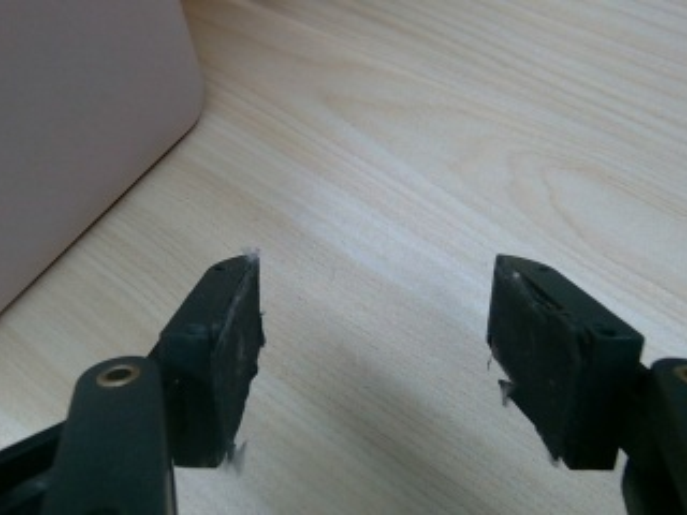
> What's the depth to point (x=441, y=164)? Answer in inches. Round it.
7 inches.
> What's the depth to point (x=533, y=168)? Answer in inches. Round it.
7 inches.
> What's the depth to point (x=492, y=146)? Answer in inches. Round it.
7 inches.
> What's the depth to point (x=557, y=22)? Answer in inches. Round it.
8 inches.
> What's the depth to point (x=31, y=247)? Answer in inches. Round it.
6 inches.
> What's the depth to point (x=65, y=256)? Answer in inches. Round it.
6 inches.
